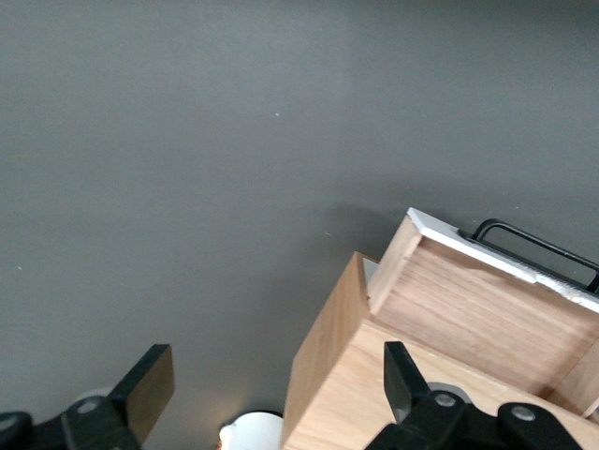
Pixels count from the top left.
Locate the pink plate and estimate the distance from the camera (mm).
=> I can't see the pink plate here.
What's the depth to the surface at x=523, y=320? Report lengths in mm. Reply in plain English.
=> I'd say 481 millimeters.
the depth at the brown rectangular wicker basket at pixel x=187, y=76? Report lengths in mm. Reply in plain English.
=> I don't see a brown rectangular wicker basket.
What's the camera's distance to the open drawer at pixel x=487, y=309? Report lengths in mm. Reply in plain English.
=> 482 millimeters, roughly.
